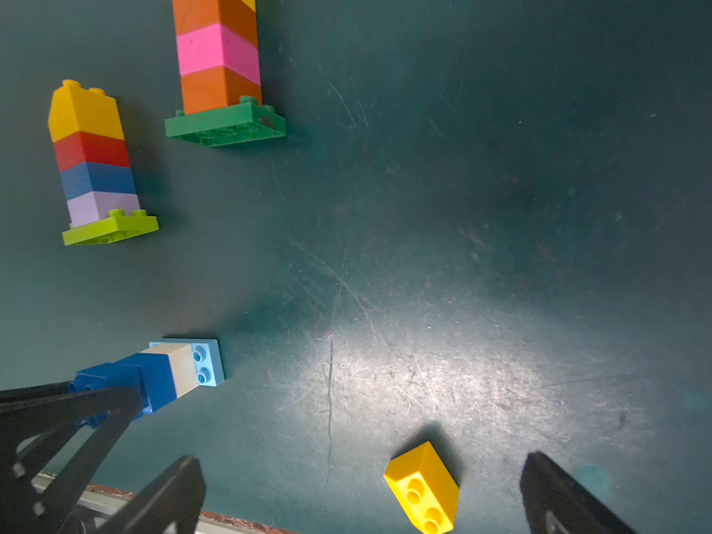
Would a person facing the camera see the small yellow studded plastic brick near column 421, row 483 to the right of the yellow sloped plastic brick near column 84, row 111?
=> No
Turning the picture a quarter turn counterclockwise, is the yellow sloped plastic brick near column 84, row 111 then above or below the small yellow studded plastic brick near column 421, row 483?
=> Below
